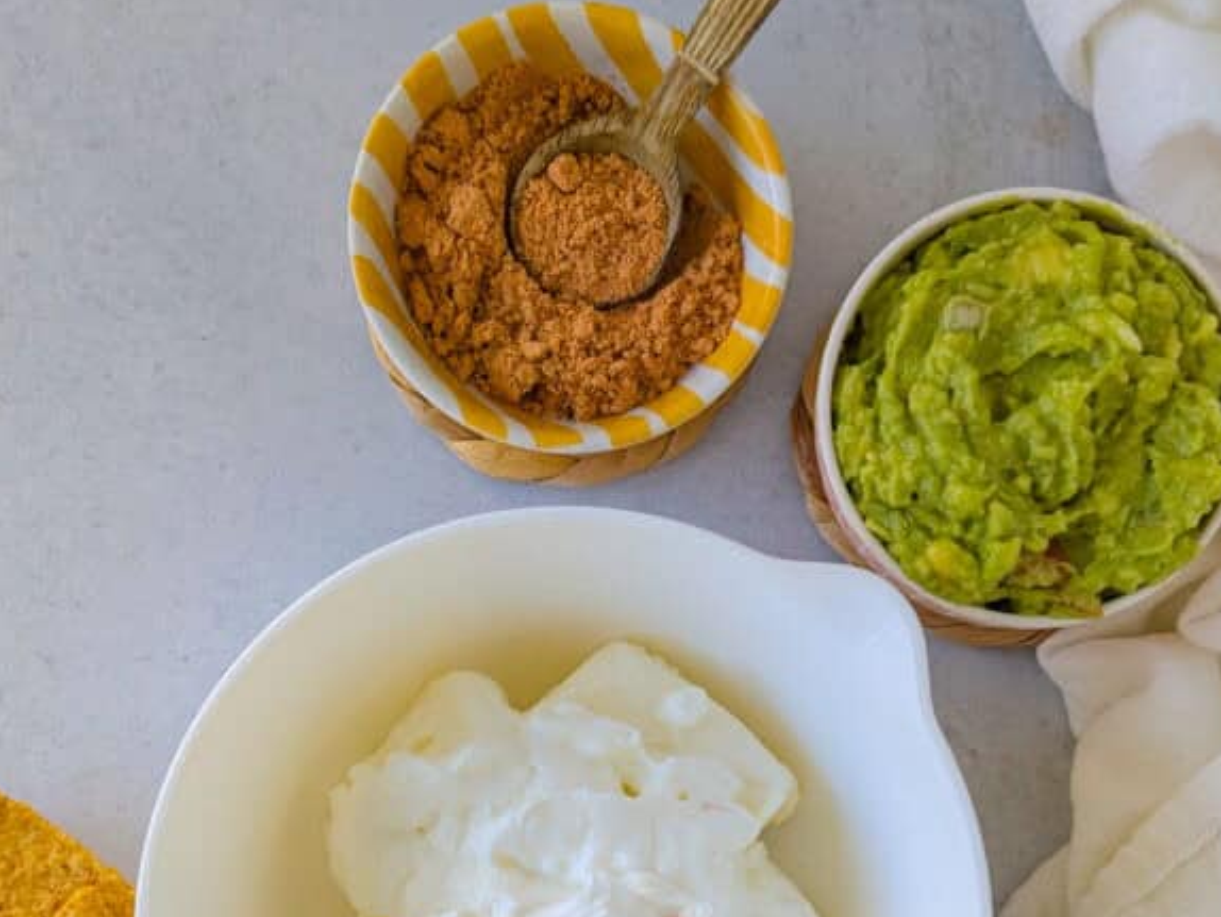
how far between the yellow striped bowl near 707,154 and the white ceramic bowl near 266,915
A rough figure will do.
Answer: Roughly 23 cm in a straight line.
Give the depth of the white ceramic bowl near 266,915 relative to the camera. A rough figure will do.
Answer: Approximately 64 cm.
distance from camera to the gold measuring spoon near 722,26? A rough figure will do.
Answer: 65 cm.
How far do you reckon the gold measuring spoon near 722,26 is from the woven basket holder near 856,547? A rough figure will do.
Answer: I get 14 cm.
From this vantage point, how far off is the yellow striped bowl near 707,154? A rough figure will do.
Answer: It's 68 cm away.
In the actual world, point 388,658 is how far from point 945,341? A rough figure will do.
Answer: ~16 cm
Please verify whether the lens is less than 100 cm from the woven basket holder near 856,547.
Answer: yes
